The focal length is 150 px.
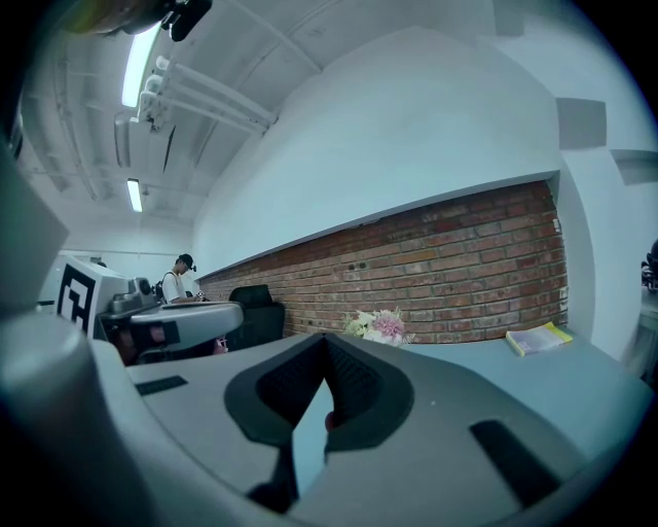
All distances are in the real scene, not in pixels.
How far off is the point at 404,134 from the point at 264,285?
134.9cm

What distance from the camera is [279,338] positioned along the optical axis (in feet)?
3.48

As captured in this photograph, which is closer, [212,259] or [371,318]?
[371,318]

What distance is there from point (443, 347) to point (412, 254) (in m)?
0.47

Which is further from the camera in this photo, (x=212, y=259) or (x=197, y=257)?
(x=197, y=257)

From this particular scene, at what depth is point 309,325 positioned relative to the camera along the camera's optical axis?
1083mm

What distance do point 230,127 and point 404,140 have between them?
2.21m

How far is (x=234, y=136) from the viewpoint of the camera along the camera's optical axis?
1647 millimetres

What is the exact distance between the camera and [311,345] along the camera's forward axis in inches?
3.53

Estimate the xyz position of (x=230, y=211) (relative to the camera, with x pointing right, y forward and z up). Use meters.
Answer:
(-1.236, 1.752, 0.598)

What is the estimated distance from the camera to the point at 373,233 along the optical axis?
0.83 m

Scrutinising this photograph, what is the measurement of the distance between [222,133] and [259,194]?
4.568 feet

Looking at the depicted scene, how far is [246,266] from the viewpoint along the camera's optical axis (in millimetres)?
1692

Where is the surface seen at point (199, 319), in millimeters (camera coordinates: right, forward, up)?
(-100, 97, -48)

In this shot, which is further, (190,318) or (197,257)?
(197,257)

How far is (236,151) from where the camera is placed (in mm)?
1898

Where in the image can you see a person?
(176, 277)

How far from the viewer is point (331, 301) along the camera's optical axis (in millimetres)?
982
